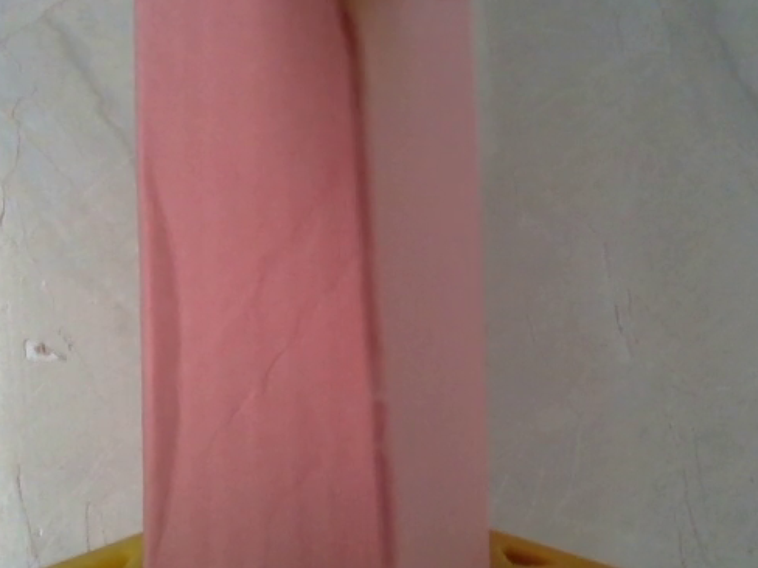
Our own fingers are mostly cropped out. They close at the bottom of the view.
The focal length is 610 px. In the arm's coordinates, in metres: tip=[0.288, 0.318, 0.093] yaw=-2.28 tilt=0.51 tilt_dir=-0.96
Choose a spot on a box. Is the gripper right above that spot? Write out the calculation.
Box: pixel (285, 270)
Where the gripper would land: (317, 564)
Error right in the image ≈ -0.007 m
Error up in the image ≈ 0.040 m
Image right, in the arm's axes = (cos(yaw), sin(yaw)) = (cos(-2.28), sin(-2.28)) = (-0.651, -0.759)
Image up, in the arm's axes = (-sin(yaw), cos(yaw)) = (0.759, -0.651)
Move = error right * image right + error up * image up = -0.007 * (-0.651, -0.759) + 0.040 * (0.759, -0.651) = (0.035, -0.021) m
Target = tip + move = (0.288, 0.318) + (0.035, -0.021) = (0.323, 0.297) m
Length of the move = sqrt(0.035^2 + (-0.021)^2) = 0.041 m
Lined up (within 0.02 m)? 0.041 >= 0.02, so no
